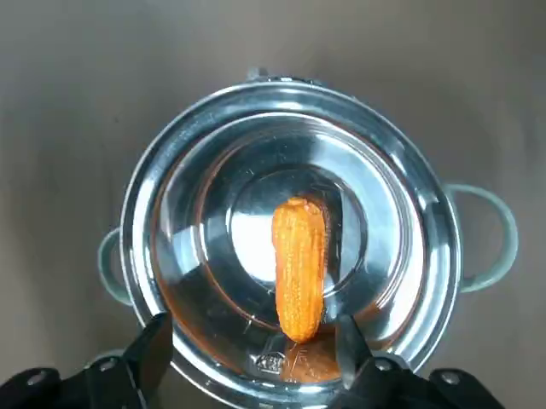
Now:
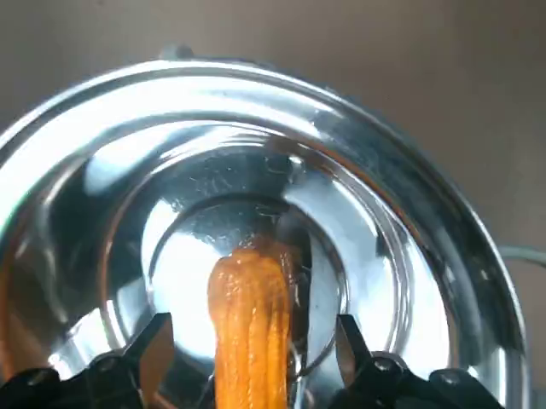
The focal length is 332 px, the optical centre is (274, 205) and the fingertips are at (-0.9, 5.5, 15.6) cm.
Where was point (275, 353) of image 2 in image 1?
[317, 264]
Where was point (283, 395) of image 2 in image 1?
[321, 296]
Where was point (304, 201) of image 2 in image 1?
[337, 168]
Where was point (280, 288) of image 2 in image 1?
[320, 222]
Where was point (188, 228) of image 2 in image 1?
[256, 187]
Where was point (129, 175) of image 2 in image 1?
[217, 152]
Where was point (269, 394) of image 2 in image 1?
[311, 290]
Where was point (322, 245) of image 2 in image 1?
[349, 198]
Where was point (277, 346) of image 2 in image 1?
[318, 260]
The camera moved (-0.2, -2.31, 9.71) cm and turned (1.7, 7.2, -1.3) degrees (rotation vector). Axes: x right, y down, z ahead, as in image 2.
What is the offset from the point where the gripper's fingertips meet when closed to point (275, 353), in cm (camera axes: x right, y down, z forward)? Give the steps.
Match in image 1: (317, 264)
Lens distortion: small
Without the rotation = (317, 264) rotated by (-1.7, -7.2, 1.3) degrees = (274, 274)
Parallax in y = 274 − 353 = -79 px
Pixels from centre = 274 − 205 = 69 px
Depth = (focal length × move down − pixels from centre × move ahead) / parallax = (332 × (-2.31) − 69 × 9.71) / (-79) = (-766.92 − 669.99) / (-79) = -1436.91 / (-79) = 18.2 cm
Right of the camera = (x − centre x) × depth / focal length = (275 − 274) × 18.2 / 332 = 0.1 cm
Down from the camera = (y − centre y) × depth / focal length = (353 − 205) × 18.2 / 332 = 8.1 cm
Offset = (right, down, depth) − fingertips = (0.1, 8.1, 18.2) − (-0.9, 5.5, 15.6) = (1.0, 2.6, 2.6) cm
Between the fingers? no
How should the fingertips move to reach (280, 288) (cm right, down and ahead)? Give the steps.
Match in image 1: (320, 222)
Lens distortion: small
Without the rotation = (320, 222) rotated by (-1.7, -7.2, 1.3) degrees = (278, 232)
Parallax in y = 232 − 288 = -56 px
Pixels from centre = 232 − 205 = 27 px
Depth = (focal length × move down − pixels from centre × move ahead) / parallax = (332 × (-2.31) − 27 × 9.71) / (-56) = (-766.92 − 262.17) / (-56) = -1029.09 / (-56) = 18.4 cm
Right of the camera = (x − centre x) × depth / focal length = (280 − 274) × 18.4 / 332 = 0.3 cm
Down from the camera = (y − centre y) × depth / focal length = (288 − 205) × 18.4 / 332 = 4.6 cm
Offset = (right, down, depth) − fingertips = (0.3, 4.6, 18.4) − (-0.9, 5.5, 15.6) = (1.2, -0.9, 2.8) cm
Between the fingers? no
